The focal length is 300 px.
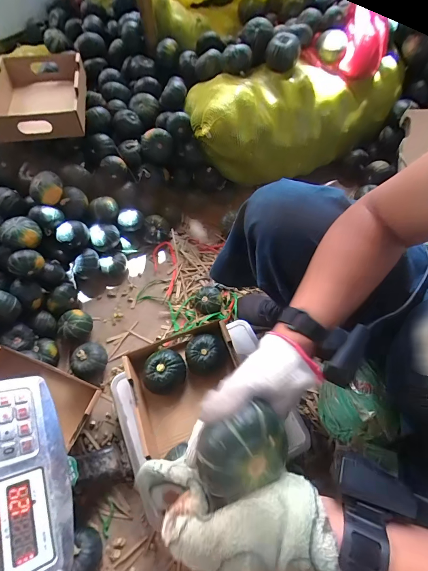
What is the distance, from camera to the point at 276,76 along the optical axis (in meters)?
0.829

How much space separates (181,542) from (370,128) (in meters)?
1.171

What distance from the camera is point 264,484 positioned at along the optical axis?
0.932 ft

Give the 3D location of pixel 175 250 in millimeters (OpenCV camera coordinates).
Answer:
(-117, -106, 912)

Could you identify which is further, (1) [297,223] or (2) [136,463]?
(2) [136,463]

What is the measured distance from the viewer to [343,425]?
0.535 m

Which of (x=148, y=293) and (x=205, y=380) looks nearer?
(x=205, y=380)

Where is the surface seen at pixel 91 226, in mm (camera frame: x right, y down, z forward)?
(-336, -161, 824)

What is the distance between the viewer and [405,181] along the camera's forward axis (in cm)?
32.3

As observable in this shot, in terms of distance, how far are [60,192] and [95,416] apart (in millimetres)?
547

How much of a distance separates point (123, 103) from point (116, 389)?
773 millimetres

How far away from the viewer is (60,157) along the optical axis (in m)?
0.807

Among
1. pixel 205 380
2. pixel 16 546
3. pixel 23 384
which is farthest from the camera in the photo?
pixel 205 380

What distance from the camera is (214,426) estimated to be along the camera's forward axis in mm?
276

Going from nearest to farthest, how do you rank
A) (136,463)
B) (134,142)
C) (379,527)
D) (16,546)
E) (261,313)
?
(379,527) < (16,546) < (136,463) < (261,313) < (134,142)

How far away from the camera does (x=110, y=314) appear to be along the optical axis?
0.819m

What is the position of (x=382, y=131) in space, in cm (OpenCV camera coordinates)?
(55.7, -50.9, 99.5)

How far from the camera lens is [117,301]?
83.8cm

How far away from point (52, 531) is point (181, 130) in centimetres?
85.9

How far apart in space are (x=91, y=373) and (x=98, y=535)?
1.052 ft

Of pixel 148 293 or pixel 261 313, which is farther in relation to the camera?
pixel 148 293

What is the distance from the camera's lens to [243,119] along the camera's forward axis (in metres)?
0.799

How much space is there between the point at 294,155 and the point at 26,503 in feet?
3.285
